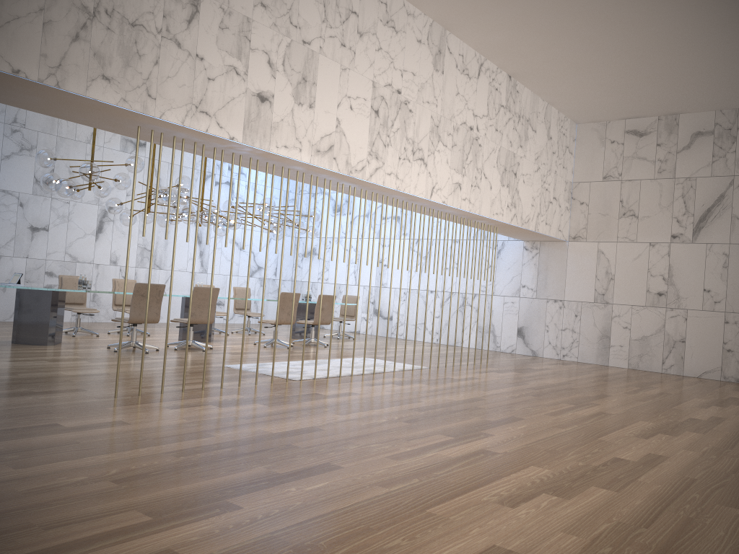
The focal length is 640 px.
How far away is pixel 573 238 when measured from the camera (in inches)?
529

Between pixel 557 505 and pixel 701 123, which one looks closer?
pixel 557 505

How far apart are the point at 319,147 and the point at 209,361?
340cm

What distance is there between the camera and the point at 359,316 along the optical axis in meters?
16.8

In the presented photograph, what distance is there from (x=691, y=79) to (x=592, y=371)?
17.0ft

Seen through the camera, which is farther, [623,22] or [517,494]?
[623,22]

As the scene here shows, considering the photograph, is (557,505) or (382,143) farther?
(382,143)

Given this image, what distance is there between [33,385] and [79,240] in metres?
8.09

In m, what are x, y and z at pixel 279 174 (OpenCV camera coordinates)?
(-1.12, -1.29, 8.01)

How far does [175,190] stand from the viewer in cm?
1123

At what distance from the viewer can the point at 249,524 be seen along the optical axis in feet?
9.79

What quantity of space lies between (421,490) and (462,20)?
283 inches

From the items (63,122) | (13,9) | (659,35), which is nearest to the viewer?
(13,9)

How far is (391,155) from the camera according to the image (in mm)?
8368

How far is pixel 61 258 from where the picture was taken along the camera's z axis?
42.9ft

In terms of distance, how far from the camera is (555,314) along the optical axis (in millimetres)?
13573

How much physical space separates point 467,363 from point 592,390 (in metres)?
2.48

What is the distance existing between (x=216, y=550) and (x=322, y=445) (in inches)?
76.1

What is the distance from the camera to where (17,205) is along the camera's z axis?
12340mm

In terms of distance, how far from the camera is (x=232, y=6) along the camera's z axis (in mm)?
6201

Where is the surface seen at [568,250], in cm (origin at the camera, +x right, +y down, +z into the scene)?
(419, -56, 1349)

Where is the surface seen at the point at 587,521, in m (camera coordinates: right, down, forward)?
(1.16, 1.30, 3.40)

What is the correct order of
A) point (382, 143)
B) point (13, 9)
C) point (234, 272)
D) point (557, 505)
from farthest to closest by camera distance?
point (234, 272) > point (382, 143) > point (13, 9) > point (557, 505)
